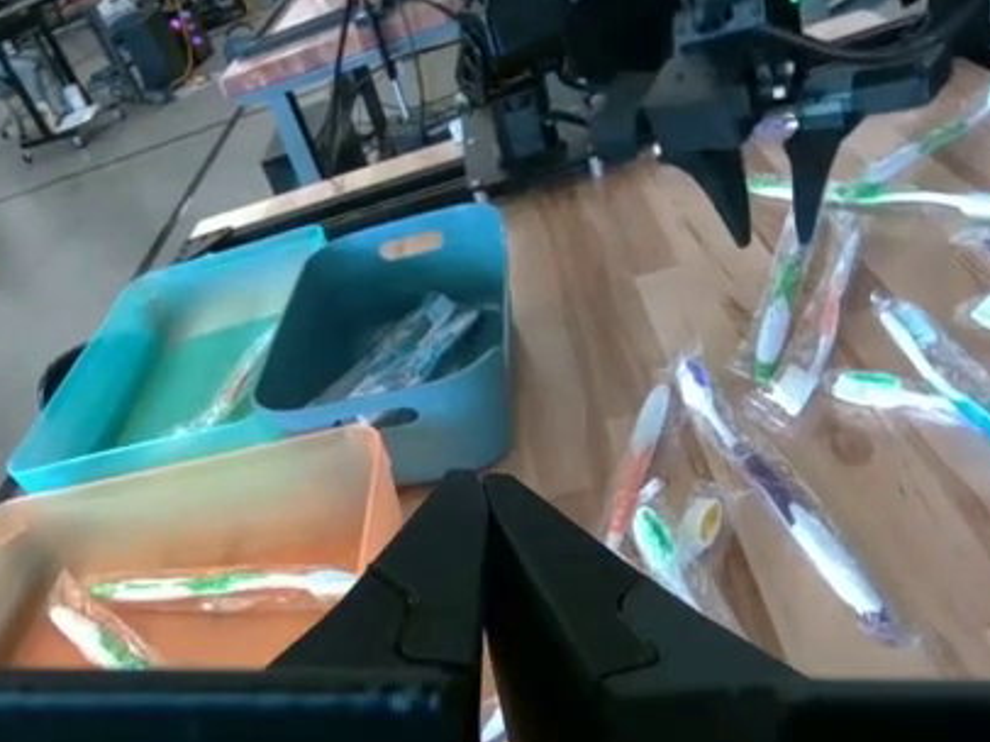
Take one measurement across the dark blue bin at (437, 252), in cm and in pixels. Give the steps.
Actual span ≈ 15.5 cm
Edge pixels: (272, 350), (509, 343)
Apparent span = √((509 - 272)² + (350 - 343)²) = 237 px
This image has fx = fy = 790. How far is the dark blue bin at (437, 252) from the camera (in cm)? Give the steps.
Distance = focal length × actual span / apparent span = 790 × 15.5 / 237 = 51.7 cm
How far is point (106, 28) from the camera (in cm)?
543.3
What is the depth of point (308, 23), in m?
1.831
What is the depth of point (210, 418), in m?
0.577
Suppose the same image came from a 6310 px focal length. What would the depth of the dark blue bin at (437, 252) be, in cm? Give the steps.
Distance = focal length × actual span / apparent span = 6310 × 15.5 / 237 = 412.7 cm
